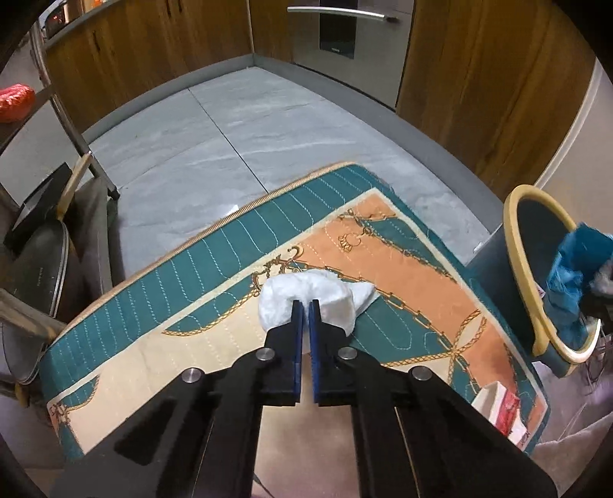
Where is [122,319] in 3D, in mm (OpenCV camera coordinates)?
(-173, 65, 169)

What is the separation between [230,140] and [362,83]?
0.475 m

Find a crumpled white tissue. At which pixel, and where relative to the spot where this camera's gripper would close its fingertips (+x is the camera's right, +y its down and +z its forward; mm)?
(306, 295), offset (2, -10, 1)

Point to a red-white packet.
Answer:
[505,409]

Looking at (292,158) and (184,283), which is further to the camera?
(292,158)

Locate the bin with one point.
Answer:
[511,214]

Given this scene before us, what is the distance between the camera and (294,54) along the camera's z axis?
30.93 inches

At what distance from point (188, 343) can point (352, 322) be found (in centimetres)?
13.0

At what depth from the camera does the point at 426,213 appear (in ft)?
1.712

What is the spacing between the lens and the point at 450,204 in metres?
0.538

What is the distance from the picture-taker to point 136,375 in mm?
147

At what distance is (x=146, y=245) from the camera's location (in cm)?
49.1

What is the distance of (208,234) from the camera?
21.2cm

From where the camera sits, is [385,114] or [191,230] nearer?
[191,230]

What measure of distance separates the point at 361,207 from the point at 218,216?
0.402 meters

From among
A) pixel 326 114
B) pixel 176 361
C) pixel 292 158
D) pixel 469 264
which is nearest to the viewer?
pixel 176 361

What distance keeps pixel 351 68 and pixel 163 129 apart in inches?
30.65

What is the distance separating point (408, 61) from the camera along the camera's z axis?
0.420 meters

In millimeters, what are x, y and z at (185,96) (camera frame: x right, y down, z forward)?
(-638, -836, 948)

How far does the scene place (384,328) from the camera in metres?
0.170
